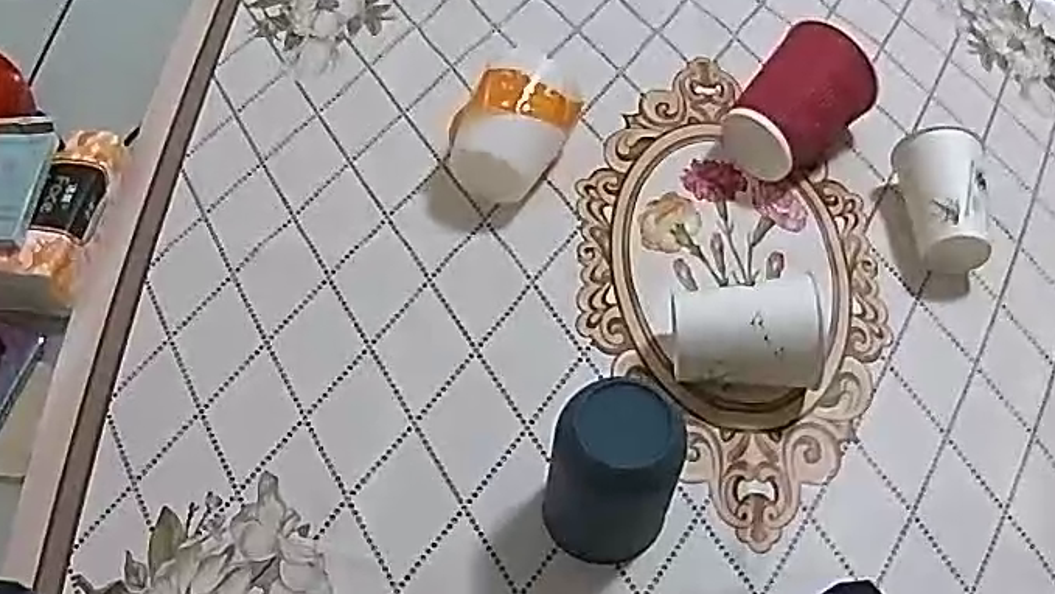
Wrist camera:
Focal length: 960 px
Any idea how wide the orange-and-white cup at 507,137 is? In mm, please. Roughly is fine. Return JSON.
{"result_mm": 70}

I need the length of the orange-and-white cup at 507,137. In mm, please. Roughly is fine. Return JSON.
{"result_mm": 111}

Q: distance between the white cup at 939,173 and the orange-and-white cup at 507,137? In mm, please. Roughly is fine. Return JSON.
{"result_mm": 300}

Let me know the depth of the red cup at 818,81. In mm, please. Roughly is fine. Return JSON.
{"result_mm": 618}

